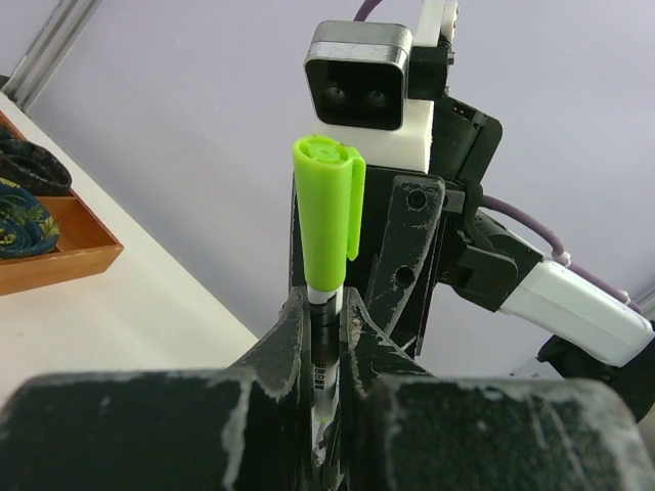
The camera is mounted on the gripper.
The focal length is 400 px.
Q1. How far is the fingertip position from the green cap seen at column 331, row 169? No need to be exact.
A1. 8 cm.

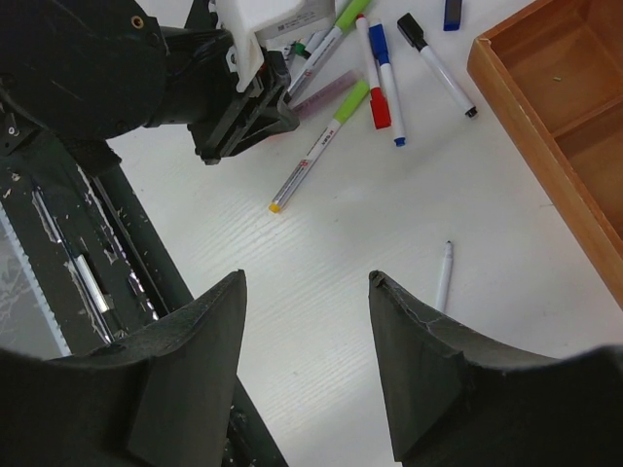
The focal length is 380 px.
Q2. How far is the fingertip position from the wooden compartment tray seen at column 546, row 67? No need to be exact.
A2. 28 cm.

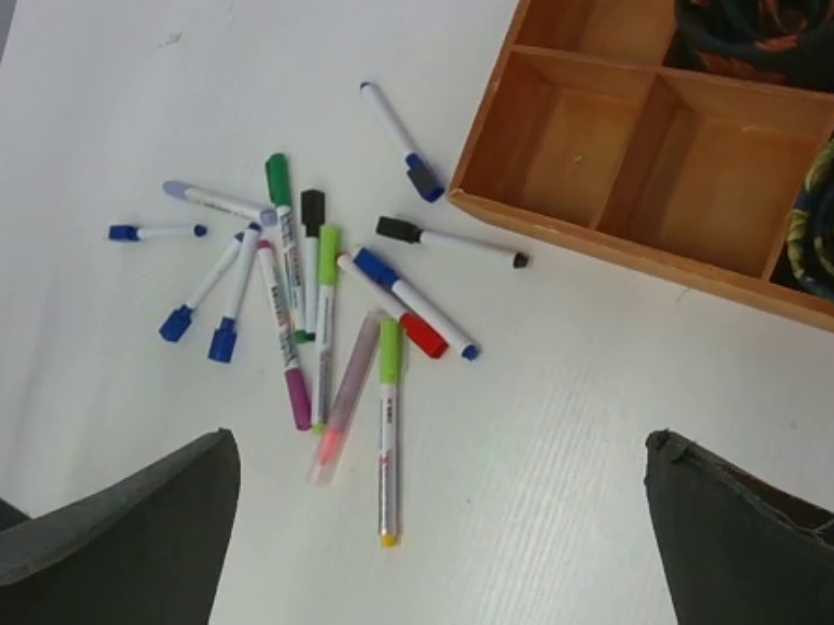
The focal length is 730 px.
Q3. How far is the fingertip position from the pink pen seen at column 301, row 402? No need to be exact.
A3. 35 cm.

